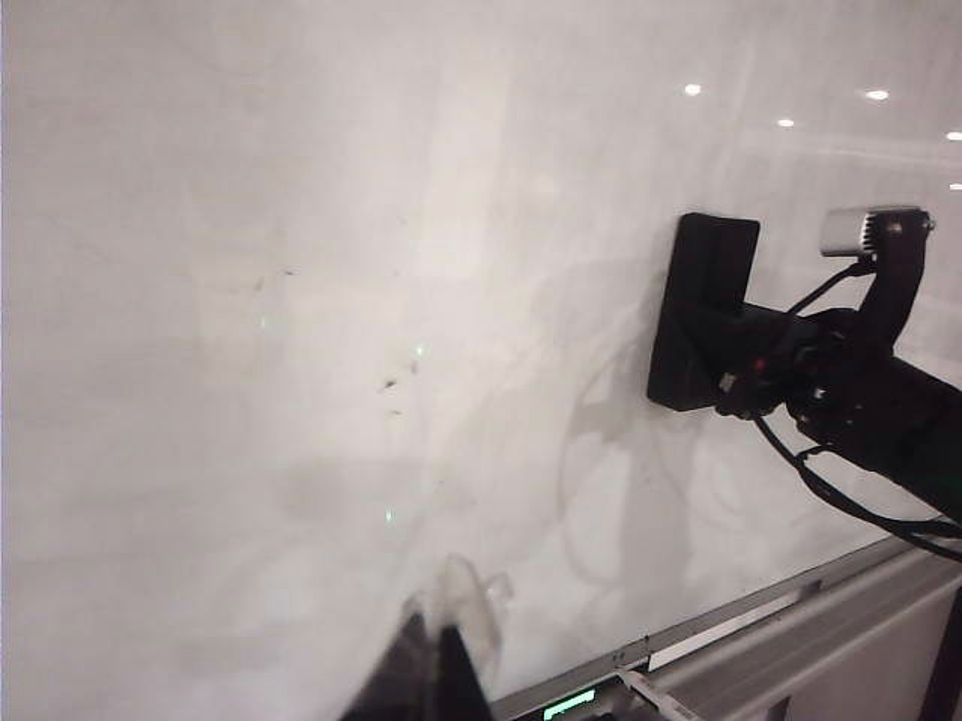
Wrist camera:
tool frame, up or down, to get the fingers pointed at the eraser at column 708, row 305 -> Down.
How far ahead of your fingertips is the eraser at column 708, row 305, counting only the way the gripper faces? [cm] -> Around 30.4 cm.
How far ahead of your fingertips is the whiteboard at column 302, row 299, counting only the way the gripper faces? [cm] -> Around 19.3 cm.
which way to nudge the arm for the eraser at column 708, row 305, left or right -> Right.
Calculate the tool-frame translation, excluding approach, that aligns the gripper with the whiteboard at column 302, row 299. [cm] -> 7.1 cm left, then 3.4 cm down.
